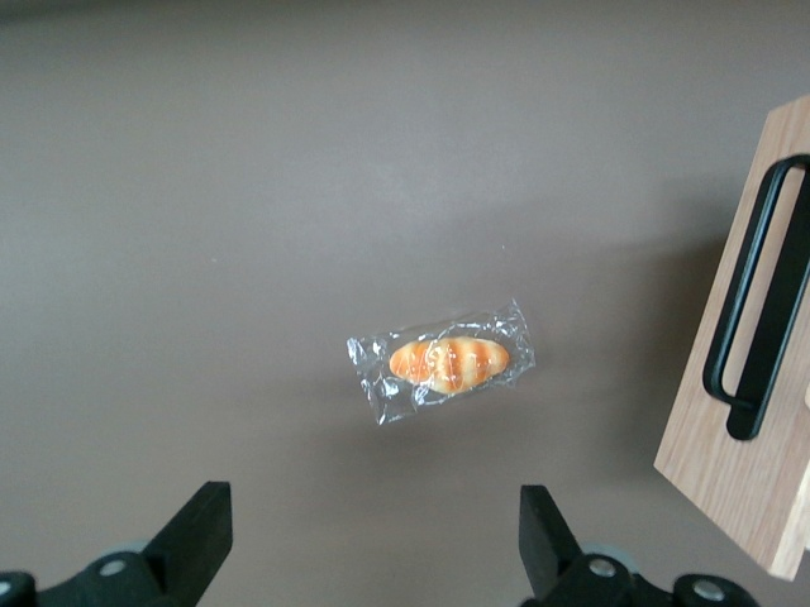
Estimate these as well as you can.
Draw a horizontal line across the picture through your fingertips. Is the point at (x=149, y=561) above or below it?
Below
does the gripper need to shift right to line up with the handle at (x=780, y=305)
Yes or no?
Yes
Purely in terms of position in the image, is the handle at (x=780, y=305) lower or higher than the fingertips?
Higher
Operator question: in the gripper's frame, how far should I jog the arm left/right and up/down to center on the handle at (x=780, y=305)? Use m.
Right by 0.244 metres, up by 0.032 metres
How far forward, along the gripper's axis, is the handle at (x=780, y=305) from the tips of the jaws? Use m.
About 0.146 metres
